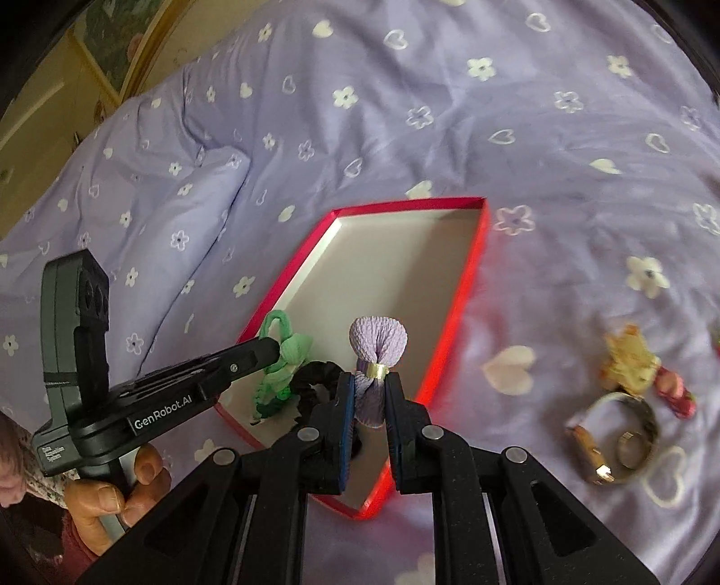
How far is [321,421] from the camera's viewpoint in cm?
8.4

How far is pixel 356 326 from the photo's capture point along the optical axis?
0.417 ft

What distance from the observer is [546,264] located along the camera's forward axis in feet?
0.63

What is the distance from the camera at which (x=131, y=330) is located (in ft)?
1.38

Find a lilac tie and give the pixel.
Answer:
[376,356]

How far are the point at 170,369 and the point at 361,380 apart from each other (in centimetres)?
14.9

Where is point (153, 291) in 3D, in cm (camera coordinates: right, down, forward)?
(-44.9, -3.6, 46.1)

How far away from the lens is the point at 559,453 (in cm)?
11.2

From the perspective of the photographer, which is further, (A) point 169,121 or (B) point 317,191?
(A) point 169,121

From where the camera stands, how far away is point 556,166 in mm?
224

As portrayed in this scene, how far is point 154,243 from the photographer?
0.47m

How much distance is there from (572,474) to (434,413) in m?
0.10

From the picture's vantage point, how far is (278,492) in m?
0.05

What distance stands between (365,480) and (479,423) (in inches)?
3.30

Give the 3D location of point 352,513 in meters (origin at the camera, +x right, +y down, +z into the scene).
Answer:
(-0.008, 0.122, 0.132)

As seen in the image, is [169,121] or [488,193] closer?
[488,193]

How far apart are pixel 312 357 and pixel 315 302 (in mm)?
71

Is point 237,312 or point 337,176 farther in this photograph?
point 337,176
